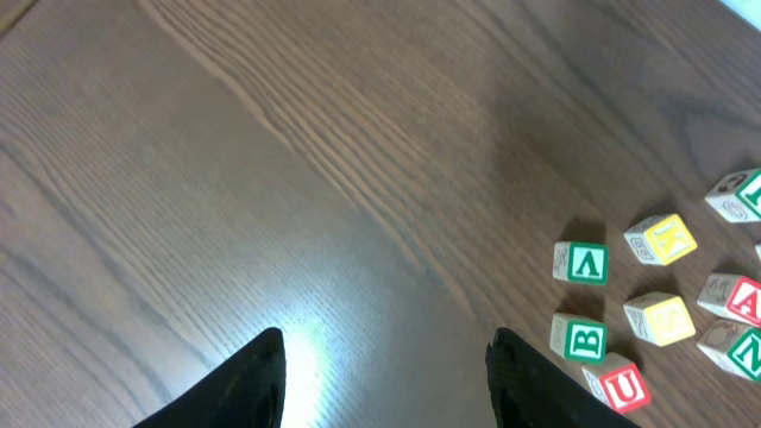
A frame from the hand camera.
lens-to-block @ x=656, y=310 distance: 29.0 centimetres.
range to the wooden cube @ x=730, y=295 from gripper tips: 32.8 centimetres.
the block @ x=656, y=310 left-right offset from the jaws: 20.8 centimetres right.
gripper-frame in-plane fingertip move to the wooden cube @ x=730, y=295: 26.2 centimetres right and 11.0 centimetres down.
